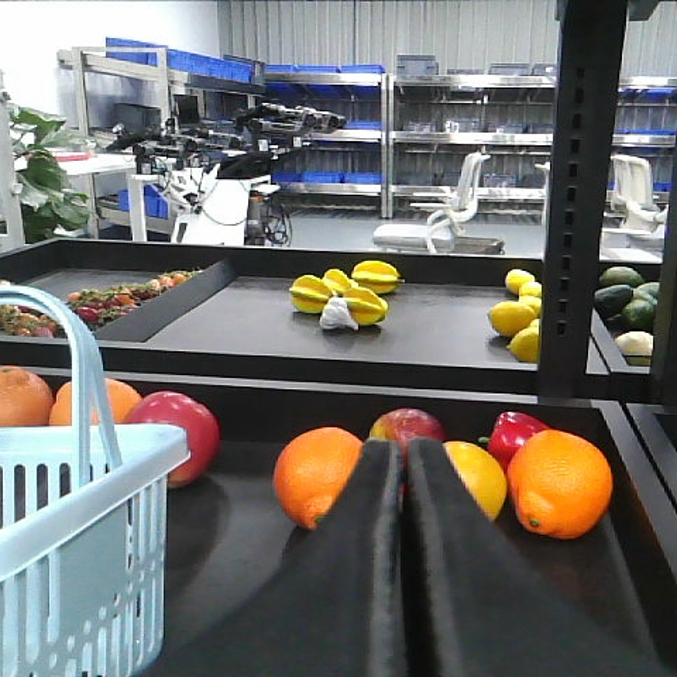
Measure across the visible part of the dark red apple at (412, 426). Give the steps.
True span ≈ 6.9 cm
Edge pixels: (373, 436), (437, 420)
Span in pixels = √((437 − 373)² + (436 − 420)²) = 66 px
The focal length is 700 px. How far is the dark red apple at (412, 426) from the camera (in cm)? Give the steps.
Distance = focal length × true span / span in pixels = 700 × 6.9 / 66 = 73.2 cm
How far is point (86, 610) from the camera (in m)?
0.366
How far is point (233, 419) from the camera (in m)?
0.800
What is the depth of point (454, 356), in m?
1.090
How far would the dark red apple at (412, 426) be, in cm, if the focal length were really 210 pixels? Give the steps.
Distance = focal length × true span / span in pixels = 210 × 6.9 / 66 = 22.0 cm
